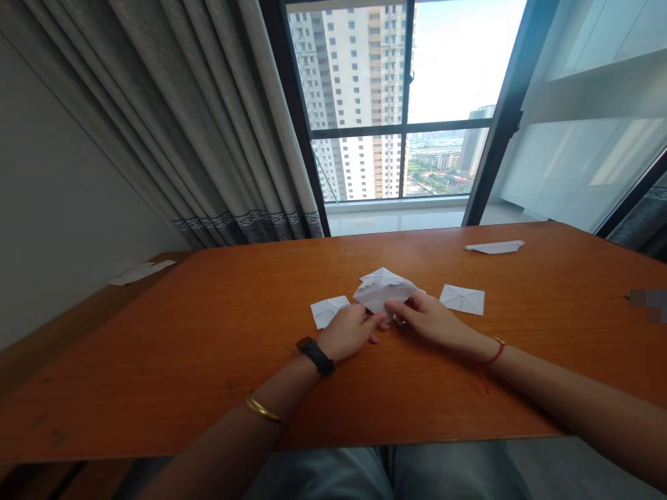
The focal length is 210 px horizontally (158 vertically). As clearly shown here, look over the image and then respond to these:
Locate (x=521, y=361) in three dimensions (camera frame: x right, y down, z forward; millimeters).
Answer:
(209, 164, 218)

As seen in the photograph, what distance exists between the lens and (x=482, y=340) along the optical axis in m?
0.243

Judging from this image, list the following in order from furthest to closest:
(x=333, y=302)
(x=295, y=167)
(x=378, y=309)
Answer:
1. (x=295, y=167)
2. (x=333, y=302)
3. (x=378, y=309)

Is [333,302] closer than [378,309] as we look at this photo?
No

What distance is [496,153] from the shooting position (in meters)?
0.954

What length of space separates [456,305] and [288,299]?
0.337 metres

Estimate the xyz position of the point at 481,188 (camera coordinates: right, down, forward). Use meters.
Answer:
(0.824, -0.449, 1.100)

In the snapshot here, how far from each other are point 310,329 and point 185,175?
0.979 m

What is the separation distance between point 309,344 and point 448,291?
290 millimetres

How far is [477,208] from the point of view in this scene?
3.908ft

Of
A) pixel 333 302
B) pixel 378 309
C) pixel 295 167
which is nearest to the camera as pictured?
pixel 378 309

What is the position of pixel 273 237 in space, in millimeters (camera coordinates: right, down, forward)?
(-334, -95, 1263)

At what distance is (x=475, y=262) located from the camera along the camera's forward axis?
19.09 inches

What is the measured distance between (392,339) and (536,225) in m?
0.682

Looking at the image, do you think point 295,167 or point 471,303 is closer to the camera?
point 471,303

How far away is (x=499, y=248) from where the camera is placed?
1.681 feet

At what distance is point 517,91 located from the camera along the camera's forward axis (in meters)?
0.757

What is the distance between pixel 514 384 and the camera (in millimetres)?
222

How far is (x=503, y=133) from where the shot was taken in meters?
0.886

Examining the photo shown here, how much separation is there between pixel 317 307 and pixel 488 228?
0.617 metres

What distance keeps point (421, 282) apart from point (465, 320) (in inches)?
4.93

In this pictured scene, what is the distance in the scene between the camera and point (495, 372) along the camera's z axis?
0.231 meters
